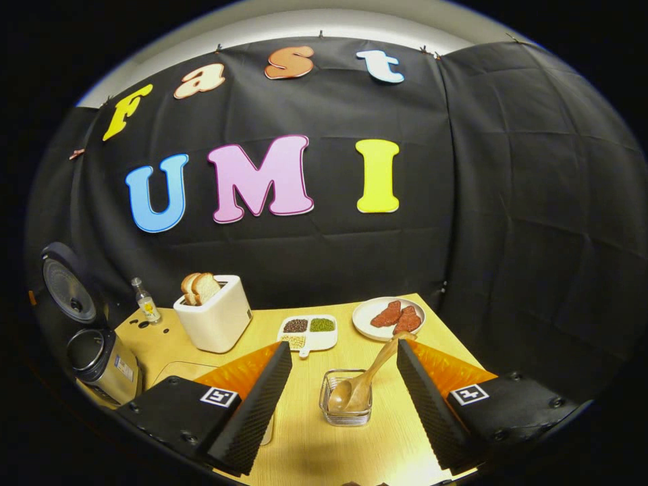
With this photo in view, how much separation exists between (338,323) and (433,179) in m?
0.711

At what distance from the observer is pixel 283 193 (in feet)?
2.301

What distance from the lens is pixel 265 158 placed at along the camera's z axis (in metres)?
0.662

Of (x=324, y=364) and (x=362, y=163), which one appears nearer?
(x=324, y=364)

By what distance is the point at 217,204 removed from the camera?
2.218 feet

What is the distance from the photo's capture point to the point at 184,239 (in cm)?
68.2

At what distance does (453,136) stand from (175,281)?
138.0 cm

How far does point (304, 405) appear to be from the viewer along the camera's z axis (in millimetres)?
292

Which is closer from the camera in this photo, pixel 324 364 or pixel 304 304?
pixel 324 364

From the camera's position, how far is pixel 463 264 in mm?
768

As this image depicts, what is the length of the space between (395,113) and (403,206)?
450 millimetres

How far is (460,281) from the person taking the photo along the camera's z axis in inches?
30.80

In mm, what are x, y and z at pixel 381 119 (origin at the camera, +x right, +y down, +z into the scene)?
(210, -543, 690)

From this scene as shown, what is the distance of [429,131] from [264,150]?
673 mm

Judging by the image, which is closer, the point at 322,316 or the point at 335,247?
the point at 322,316

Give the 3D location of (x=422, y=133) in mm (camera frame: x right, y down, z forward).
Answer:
(396, -519, 724)

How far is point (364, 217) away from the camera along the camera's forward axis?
2.481 ft
